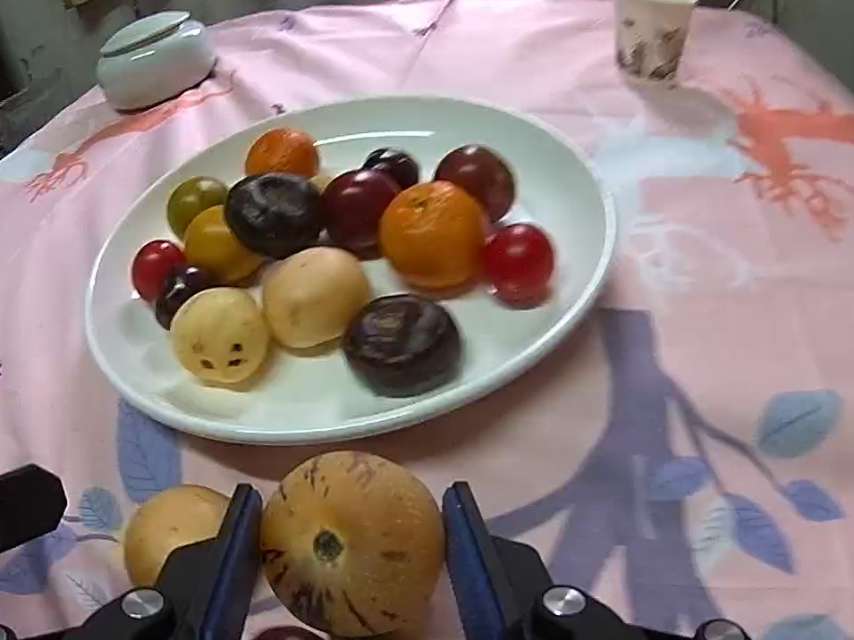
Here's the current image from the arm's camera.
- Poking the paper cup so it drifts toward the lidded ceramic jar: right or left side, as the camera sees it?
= right
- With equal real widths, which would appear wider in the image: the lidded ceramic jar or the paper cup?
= the paper cup
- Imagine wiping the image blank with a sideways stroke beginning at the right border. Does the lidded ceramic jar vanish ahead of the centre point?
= no
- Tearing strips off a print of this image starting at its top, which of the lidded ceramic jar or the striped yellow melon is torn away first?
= the lidded ceramic jar
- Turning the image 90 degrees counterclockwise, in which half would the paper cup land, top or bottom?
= top
